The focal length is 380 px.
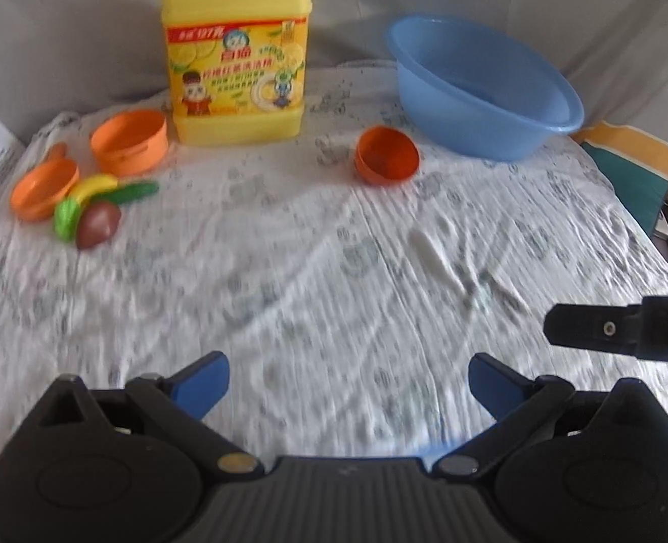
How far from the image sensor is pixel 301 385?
0.805 ft

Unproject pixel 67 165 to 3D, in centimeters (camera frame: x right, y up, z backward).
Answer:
(-30.6, 11.9, -33.9)

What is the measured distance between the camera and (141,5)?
353mm

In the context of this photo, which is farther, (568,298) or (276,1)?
(568,298)

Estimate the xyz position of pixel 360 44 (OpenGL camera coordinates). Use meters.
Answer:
(0.035, 0.323, -0.467)

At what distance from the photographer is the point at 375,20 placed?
17.84 inches

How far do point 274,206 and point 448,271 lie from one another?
0.548 feet

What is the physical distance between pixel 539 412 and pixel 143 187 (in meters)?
0.368

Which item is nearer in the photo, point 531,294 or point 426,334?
point 426,334

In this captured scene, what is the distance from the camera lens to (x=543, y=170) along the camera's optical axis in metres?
0.423

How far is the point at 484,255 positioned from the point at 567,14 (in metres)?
0.462

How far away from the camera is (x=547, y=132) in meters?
0.332

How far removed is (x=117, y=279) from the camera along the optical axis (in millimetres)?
279

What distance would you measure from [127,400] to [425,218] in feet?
1.034

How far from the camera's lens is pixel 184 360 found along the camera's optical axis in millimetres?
246

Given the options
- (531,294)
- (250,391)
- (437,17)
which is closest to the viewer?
(250,391)

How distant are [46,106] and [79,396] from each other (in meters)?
0.591

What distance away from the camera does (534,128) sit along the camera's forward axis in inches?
12.94

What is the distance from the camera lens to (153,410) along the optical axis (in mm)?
78

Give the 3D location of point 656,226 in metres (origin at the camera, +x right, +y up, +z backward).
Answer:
(0.529, 0.072, -0.446)

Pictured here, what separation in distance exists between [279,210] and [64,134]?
1.137 ft

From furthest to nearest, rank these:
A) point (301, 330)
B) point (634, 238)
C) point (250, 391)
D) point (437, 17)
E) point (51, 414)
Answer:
point (437, 17)
point (634, 238)
point (301, 330)
point (250, 391)
point (51, 414)
